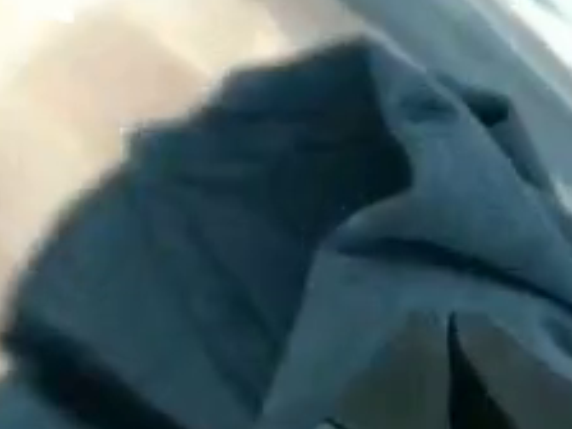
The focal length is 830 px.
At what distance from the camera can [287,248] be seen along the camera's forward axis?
0.171 meters

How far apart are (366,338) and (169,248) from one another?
5.5 centimetres

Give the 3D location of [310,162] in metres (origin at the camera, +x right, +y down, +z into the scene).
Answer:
(0.005, -0.011, 0.168)

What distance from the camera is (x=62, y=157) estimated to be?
0.927 ft

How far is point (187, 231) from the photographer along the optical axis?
178 mm

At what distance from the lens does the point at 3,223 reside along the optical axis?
11.05 inches

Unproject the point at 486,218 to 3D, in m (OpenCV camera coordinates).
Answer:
(0.034, 0.001, 0.138)

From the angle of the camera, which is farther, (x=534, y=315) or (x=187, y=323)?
(x=187, y=323)

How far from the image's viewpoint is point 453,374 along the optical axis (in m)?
0.091

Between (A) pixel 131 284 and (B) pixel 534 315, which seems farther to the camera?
(A) pixel 131 284

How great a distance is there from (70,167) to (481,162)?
0.567 ft

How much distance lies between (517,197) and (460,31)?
6.09 inches

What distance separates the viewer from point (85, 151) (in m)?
0.283

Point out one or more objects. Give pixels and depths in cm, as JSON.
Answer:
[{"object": "blue hats", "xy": [236, 274], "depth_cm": 17.5}]

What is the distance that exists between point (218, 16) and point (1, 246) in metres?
0.103

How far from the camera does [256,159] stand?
17.2cm

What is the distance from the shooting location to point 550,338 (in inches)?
5.17
